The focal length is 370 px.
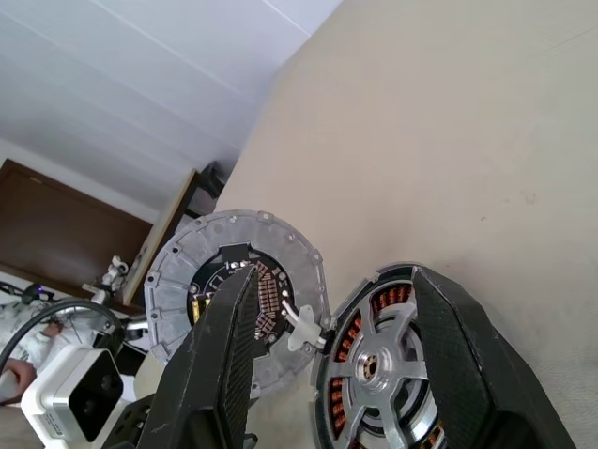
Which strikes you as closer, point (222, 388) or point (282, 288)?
point (222, 388)

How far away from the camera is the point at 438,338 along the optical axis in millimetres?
83

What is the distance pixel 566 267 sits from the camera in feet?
0.433

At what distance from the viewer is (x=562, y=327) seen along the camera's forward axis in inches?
4.92

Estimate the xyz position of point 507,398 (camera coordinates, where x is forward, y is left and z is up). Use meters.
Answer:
(0.061, -0.035, -0.029)

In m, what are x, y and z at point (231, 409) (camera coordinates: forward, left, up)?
(0.066, 0.012, -0.033)

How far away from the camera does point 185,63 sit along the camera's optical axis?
1034 millimetres

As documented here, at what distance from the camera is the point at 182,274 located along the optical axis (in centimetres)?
16.2

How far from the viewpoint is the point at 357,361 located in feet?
0.505

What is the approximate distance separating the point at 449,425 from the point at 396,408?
6.4 centimetres

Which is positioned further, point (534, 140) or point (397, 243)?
point (397, 243)

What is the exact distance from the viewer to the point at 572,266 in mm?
131

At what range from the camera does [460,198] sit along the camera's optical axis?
19.0 cm

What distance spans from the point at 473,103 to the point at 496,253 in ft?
0.332

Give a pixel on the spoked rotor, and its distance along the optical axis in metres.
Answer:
[376,362], 0.145 metres

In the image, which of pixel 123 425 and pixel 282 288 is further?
pixel 123 425

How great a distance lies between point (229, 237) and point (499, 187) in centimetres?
12.7

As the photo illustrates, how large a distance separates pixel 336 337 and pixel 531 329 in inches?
3.00
